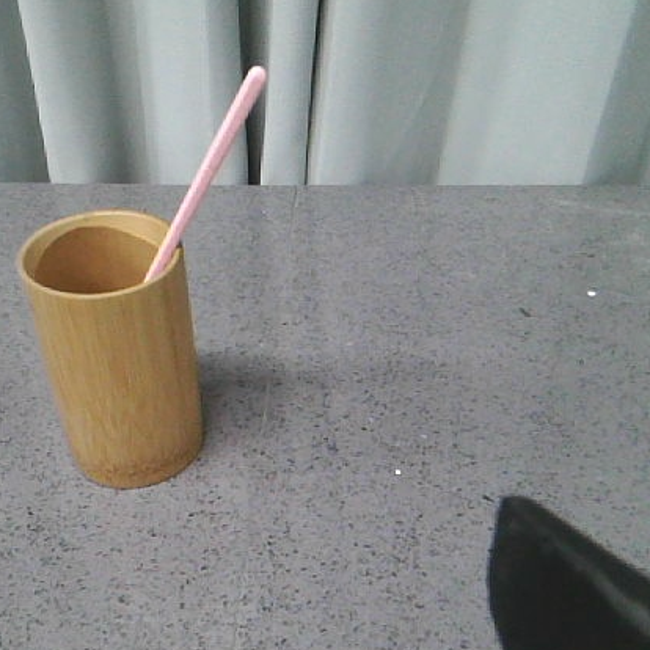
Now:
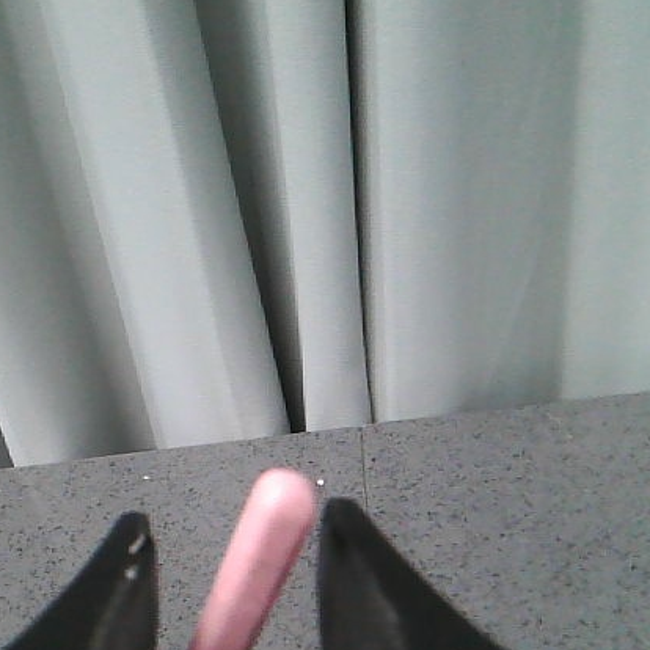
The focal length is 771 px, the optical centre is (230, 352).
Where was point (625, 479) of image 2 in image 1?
[448, 228]
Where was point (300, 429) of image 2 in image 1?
[256, 184]
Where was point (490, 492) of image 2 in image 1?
[367, 227]
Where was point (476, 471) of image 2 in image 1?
[362, 216]
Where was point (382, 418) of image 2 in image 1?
[311, 183]
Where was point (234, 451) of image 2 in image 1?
[209, 189]
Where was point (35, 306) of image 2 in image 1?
[83, 62]
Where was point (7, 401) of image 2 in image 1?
[53, 130]
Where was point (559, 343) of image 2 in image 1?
[438, 149]
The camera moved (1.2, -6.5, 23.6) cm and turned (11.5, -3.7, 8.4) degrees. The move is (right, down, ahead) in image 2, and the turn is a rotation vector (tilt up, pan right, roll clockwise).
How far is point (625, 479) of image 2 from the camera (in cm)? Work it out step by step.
Same point in image 1: (448, 228)
Lens distortion: small
Without the rotation = (448, 228) rotated by (-11.5, 3.7, -8.4) degrees = (489, 348)
Parallax in x = 489 - 625 = -136 px
Pixels from centre = 489 - 230 = 259 px
Depth = (focal length * move right - pixels from centre * move ahead) / parallax = (771 * 1.2 - 259 * 23.6) / (-136) = (925.2 - 6112.4) / (-136) = -5187.2 / (-136) = 38.1 cm
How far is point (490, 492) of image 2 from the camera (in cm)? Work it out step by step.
Same point in image 1: (367, 227)
Lens distortion: small
Without the rotation = (367, 227) rotated by (-11.5, 3.7, -8.4) degrees = (408, 360)
Parallax in y = 360 - 492 = -132 px
Pixels from centre = 360 - 352 = 8 px
Depth = (focal length * move down - pixels from centre * move ahead) / parallax = (771 * (-6.5) - 8 * 23.6) / (-132) = (-5011.5 - 188.8) / (-132) = -5200.3 / (-132) = 39.4 cm
